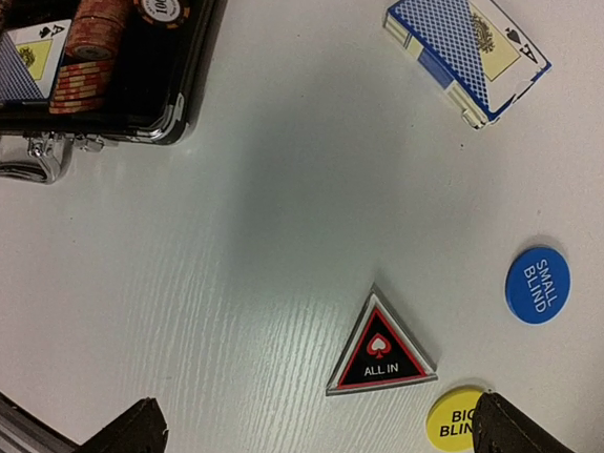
Determine whether the blue button at <538, 279> is within 36 centimeters of the end-effector fingertips.
Yes

How far do the fingertips need to slide left or right to match up with the chip at <162, 7>? Measure in cm.
left 9.4

How far is the yellow button at <449, 418> laterally from where the fingertips are? Measure in cm.
right 8.8

Q: lateral offset of the triangular marker at <381, 357> from the end effector's fingertips. Measure in cm.
right 3.9

Is the yellow button at <449, 418> beyond where the jaws end up after a 14 centimeters advance along their pointing direction?
No

